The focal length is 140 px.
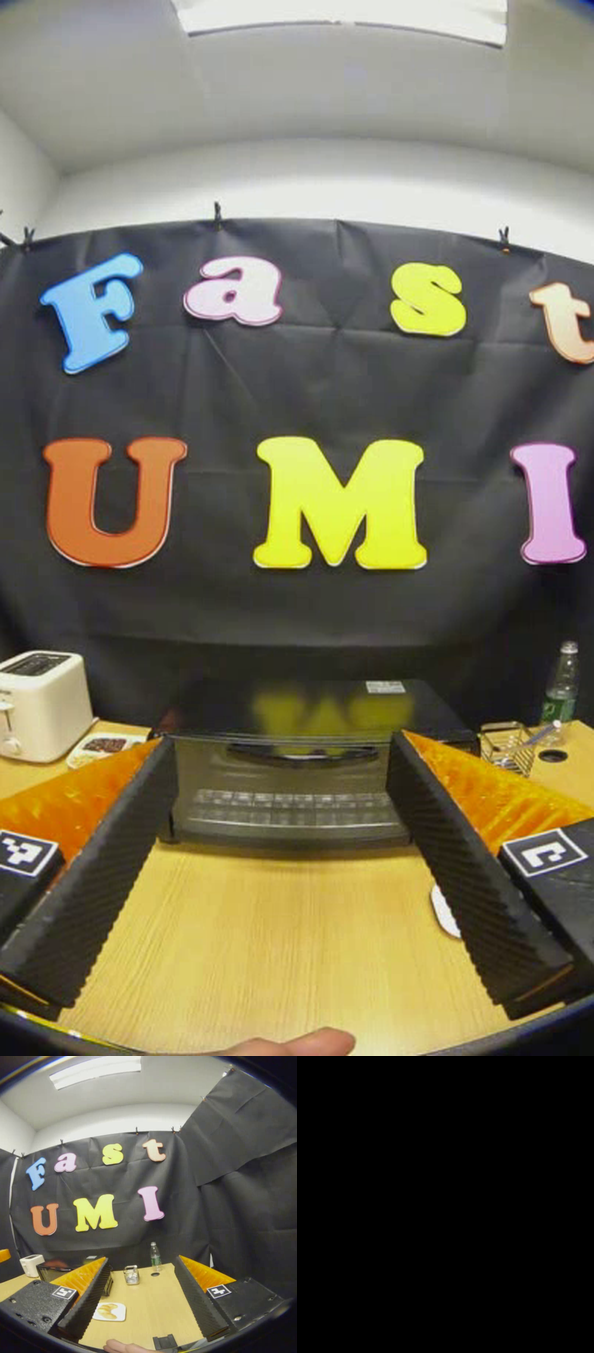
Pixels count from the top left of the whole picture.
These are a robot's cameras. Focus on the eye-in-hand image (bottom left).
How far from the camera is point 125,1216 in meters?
1.04

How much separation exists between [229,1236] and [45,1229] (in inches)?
59.58

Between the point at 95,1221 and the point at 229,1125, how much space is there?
1.31 meters

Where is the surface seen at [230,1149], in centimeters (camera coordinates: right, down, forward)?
(56.0, -41.7, 69.9)

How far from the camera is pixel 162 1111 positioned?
1.59 metres

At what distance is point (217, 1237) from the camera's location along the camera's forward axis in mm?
936

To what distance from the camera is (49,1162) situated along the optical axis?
1063 millimetres

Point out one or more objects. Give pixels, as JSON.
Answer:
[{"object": "white plate", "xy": [119, 1316]}]

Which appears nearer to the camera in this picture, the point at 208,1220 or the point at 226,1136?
the point at 226,1136

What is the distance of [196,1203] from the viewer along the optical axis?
1.11 metres

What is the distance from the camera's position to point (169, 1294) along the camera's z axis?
0.47m

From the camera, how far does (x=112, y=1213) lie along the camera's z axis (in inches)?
41.00

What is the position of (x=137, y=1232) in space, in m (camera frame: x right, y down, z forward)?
(-0.083, 0.245, 1.007)

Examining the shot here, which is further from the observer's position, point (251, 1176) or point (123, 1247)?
point (123, 1247)

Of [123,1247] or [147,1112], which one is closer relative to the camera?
[123,1247]

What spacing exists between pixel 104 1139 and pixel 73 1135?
607mm

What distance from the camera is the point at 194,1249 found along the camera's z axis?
102.7 centimetres

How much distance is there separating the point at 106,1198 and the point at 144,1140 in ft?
2.69
